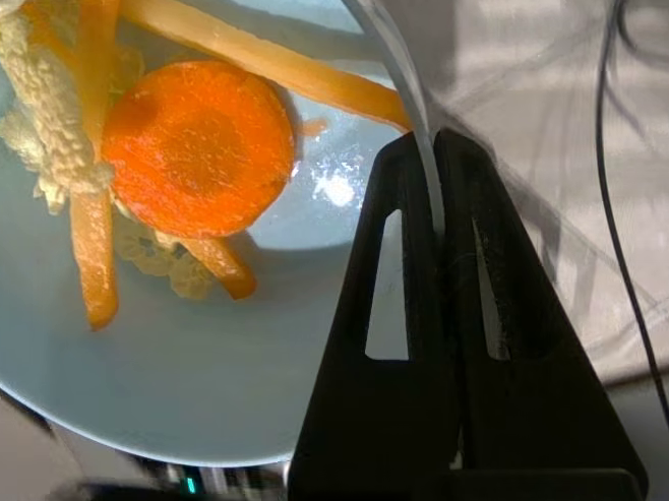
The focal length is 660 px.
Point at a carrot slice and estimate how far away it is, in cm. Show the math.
Pixel: (196, 129)
Endpoints: (133, 213), (265, 81)
Size in pixels = sqrt((265 - 133)^2 + (213 - 81)^2) = 187 px
Real size ≈ 3.4 cm
Distance = focal length * real size / size in pixels = 660 * 3.4 / 187 = 12.0 cm
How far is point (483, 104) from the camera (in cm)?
63.2
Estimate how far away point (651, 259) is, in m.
0.74
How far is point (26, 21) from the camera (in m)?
0.11
